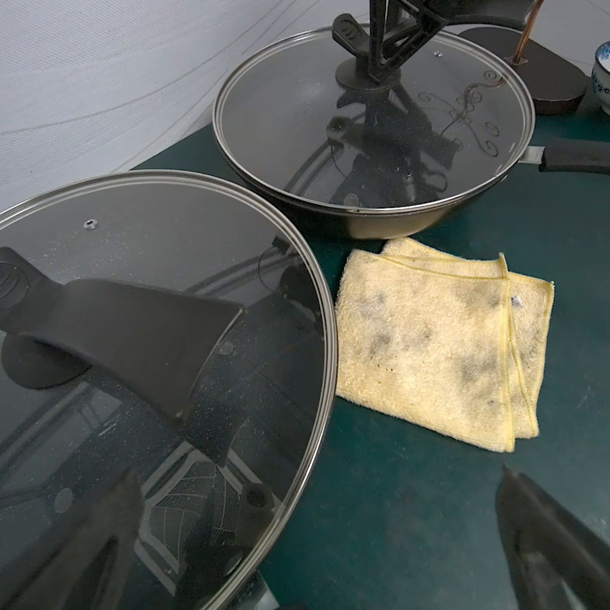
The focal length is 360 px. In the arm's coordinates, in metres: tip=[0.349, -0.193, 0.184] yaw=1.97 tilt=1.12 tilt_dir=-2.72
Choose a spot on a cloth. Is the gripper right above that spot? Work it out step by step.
Cloth: pixel (441, 317)
Going straight down, the gripper lands at: (333, 545)
Offset right in the image ≈ 0.096 m
Offset up in the image ≈ 0.151 m
Image right, in the arm's axes = (cos(yaw), sin(yaw)) = (cos(1.97), sin(1.97)) = (-0.389, 0.921)
Image up, in the arm's axes = (-sin(yaw), cos(yaw)) = (-0.921, -0.389)
Move = offset right * image right + offset up * image up = 0.096 * (-0.389, 0.921) + 0.151 * (-0.921, -0.389) = (-0.176, 0.030) m
Target = tip + move = (0.349, -0.193) + (-0.176, 0.030) = (0.173, -0.163) m
Distance to move = sqrt((-0.176)^2 + 0.030^2) = 0.179 m
Lined up (within 0.02 m)? 0.179 >= 0.02, so no
